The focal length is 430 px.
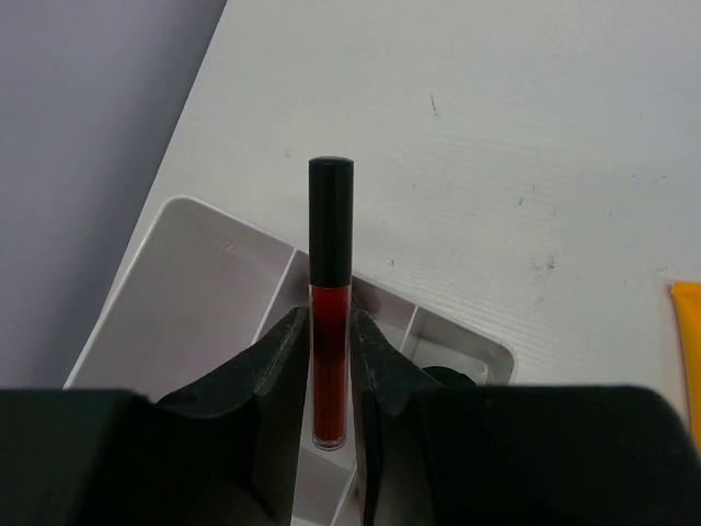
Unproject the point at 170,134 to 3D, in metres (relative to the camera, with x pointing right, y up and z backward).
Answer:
(-0.148, 0.114, -0.357)

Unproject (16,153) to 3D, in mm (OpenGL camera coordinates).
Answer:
(-201, 71, -258)

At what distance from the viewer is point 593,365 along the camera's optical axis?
0.237 m

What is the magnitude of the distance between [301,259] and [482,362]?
0.438 ft

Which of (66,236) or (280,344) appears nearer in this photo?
(280,344)

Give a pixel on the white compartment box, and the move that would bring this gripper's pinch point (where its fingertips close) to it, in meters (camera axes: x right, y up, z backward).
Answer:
(197, 274), offset (-0.059, 0.015, -0.038)

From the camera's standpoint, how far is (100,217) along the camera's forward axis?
0.326 meters

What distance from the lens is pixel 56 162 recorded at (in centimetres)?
28.2

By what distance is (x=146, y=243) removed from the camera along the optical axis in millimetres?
156

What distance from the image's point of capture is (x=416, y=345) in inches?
9.95

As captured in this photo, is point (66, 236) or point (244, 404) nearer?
point (244, 404)

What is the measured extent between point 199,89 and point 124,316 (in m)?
0.246

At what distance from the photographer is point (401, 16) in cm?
31.9

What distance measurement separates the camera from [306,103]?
12.46 inches

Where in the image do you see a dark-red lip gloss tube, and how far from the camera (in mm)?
(329, 252), 124 mm

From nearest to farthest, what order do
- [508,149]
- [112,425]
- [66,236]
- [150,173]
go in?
[112,425] → [508,149] → [66,236] → [150,173]

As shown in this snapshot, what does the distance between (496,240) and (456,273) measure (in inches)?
1.28

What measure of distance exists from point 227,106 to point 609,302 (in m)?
0.296

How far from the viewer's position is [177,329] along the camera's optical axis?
18.7 cm
